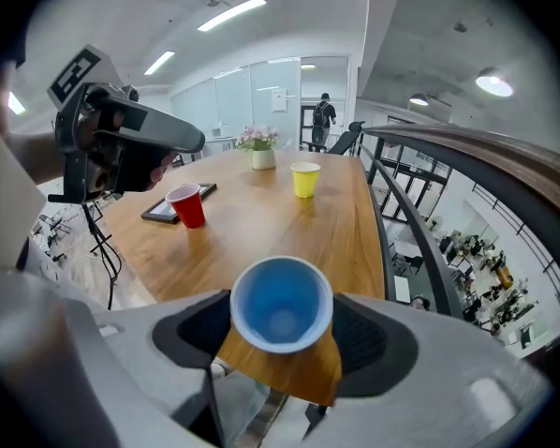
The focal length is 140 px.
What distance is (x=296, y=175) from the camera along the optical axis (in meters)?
0.333

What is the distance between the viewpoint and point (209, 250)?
23.6cm

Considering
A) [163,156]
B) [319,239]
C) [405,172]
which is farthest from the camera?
[405,172]

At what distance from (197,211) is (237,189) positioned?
0.607 feet

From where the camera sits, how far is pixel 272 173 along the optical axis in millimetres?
538

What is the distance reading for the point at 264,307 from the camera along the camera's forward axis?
0.354 ft

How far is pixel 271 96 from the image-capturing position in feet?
7.942

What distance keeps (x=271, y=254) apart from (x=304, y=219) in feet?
0.382

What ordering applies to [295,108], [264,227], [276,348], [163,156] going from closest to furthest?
[276,348] → [163,156] → [264,227] → [295,108]

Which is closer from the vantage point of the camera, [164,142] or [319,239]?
[164,142]

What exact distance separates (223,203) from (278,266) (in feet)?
1.024

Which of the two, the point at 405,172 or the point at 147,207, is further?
the point at 405,172

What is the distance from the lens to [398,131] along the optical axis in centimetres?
39.6

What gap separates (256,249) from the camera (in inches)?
9.41

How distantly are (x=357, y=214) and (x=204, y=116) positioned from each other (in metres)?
4.736

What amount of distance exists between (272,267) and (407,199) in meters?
0.512

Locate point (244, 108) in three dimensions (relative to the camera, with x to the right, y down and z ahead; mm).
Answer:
(-827, -2736, 2731)

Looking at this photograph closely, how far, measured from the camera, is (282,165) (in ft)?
2.046

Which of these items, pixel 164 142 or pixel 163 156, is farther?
pixel 163 156

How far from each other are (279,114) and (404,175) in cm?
490.7

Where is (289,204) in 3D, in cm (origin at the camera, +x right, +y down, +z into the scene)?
(2.5, -4.8, 35.2)

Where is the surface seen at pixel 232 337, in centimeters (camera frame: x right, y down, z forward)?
(-5.3, 12.9, 13.0)

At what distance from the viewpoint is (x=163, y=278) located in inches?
7.28
